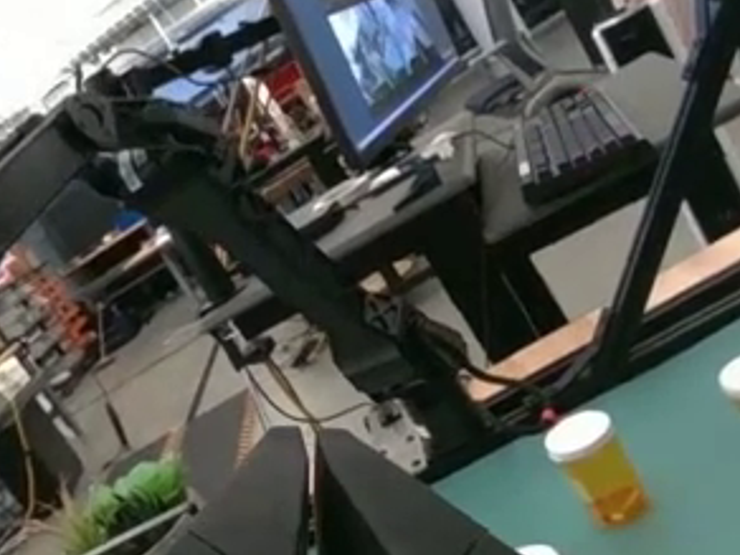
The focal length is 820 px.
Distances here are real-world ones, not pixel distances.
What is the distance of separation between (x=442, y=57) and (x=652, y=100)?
0.426 meters

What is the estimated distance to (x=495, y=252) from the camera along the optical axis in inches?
44.80

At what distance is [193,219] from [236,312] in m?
0.671

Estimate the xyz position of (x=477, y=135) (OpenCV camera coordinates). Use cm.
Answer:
(17.4, -23.8, 144.6)

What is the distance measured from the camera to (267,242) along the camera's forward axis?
24.10 inches

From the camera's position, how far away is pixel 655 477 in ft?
1.915

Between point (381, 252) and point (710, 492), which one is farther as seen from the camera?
point (381, 252)

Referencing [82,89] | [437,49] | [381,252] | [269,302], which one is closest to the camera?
[82,89]

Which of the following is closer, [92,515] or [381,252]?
[92,515]

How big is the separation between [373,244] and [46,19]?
3831 millimetres

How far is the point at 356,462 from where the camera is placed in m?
0.091

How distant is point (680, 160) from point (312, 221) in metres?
0.680

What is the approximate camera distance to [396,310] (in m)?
0.701

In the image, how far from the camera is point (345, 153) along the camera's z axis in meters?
1.022

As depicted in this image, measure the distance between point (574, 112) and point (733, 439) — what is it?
0.850 meters

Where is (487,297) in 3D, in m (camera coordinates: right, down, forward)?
(0.156, 0.029, 1.170)

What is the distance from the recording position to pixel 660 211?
0.686 meters

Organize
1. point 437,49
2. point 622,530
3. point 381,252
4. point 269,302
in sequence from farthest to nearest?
point 437,49, point 269,302, point 381,252, point 622,530

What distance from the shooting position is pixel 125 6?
4365 mm

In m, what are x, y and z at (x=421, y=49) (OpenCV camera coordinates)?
(0.079, -0.375, 1.403)

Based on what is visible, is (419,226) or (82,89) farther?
(419,226)

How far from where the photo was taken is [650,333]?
745 mm

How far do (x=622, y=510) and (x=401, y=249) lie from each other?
615 millimetres
